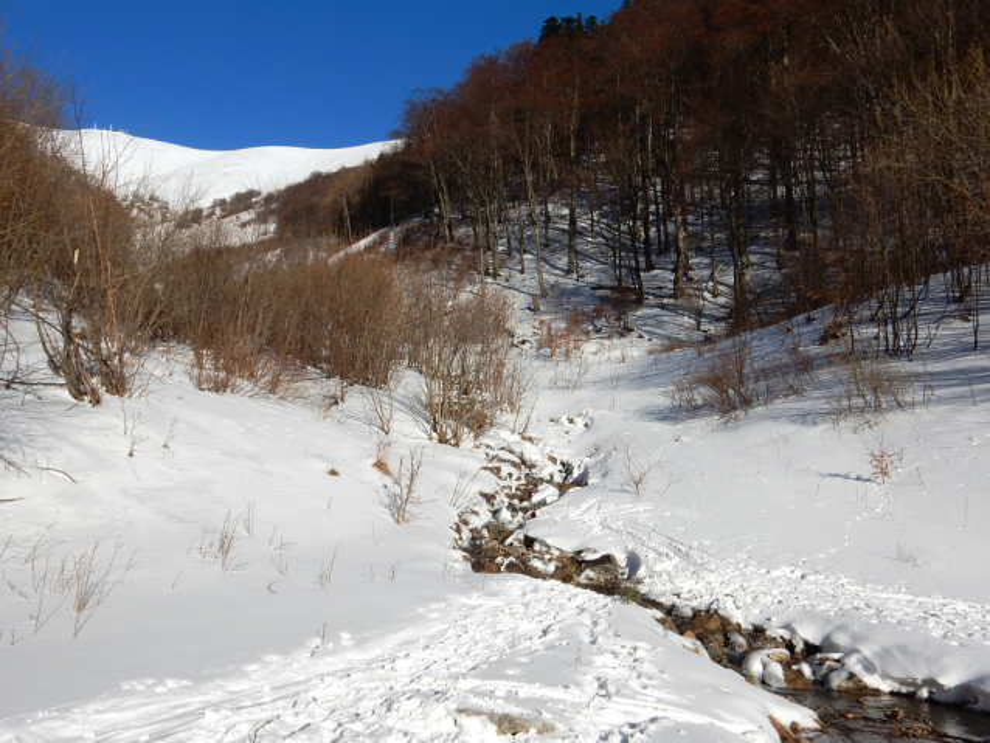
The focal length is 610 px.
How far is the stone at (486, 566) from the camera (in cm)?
700.0
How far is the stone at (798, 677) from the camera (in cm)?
523.6
